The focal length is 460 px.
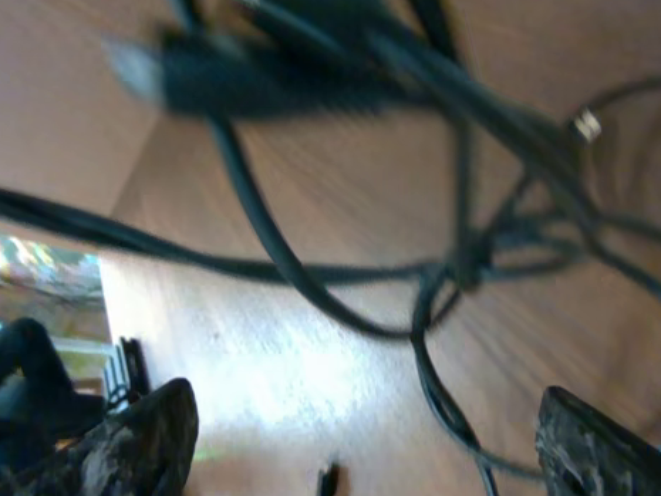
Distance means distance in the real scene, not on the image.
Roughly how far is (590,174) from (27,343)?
2.000 meters

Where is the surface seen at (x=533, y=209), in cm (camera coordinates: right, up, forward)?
(12.1, 2.3, 26.4)

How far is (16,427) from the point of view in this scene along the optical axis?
43.6cm

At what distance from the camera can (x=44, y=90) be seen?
0.760 metres

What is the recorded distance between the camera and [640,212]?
22.0cm

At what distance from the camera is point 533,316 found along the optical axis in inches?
9.70

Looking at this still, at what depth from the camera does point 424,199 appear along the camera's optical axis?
0.331 m

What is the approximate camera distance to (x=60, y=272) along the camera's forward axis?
2.647 metres

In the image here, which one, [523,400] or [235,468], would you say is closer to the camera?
[523,400]

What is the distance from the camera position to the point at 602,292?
0.223 meters

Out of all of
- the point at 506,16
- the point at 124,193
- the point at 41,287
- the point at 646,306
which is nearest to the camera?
the point at 646,306

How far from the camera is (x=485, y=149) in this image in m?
0.302

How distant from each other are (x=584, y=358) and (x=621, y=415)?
3.0 cm

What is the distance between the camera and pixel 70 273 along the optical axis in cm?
266.8

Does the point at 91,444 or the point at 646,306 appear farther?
the point at 646,306

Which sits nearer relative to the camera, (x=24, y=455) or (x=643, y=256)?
(x=643, y=256)

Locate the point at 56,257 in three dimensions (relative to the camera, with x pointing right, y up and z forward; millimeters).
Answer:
(-1480, -53, 2622)

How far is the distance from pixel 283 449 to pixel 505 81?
32.1 centimetres

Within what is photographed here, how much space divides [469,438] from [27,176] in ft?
2.751

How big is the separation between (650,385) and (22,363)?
6.591 feet

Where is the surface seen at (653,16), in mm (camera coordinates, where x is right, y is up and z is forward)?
(182, 131, 242)

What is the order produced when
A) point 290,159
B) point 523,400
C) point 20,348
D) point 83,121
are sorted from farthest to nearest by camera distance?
point 20,348, point 83,121, point 290,159, point 523,400
